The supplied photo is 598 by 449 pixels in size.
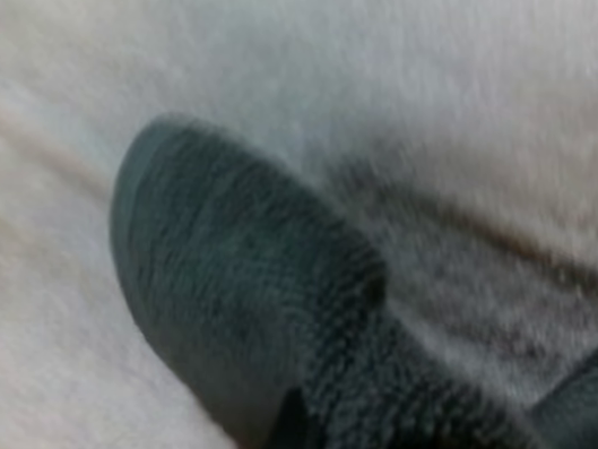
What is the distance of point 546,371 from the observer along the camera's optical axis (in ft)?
0.990

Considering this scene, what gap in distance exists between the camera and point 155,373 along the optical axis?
1.172ft

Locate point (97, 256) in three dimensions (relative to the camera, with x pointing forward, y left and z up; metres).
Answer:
(0.375, 0.109, -0.017)

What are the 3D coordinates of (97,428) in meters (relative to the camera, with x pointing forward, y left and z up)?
(0.364, 0.106, -0.108)

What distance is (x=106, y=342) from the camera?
14.49 inches

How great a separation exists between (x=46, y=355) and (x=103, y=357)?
0.035 metres

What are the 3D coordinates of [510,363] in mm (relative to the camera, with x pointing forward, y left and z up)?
(307, -94, -62)

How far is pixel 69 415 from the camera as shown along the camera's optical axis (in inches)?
14.57

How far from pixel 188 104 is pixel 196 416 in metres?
0.162

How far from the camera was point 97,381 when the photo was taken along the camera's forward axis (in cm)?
36.8

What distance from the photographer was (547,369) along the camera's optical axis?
30.2 centimetres

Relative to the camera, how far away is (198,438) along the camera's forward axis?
0.347m

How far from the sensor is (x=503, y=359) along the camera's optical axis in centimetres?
30.8

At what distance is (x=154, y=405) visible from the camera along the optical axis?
0.356m
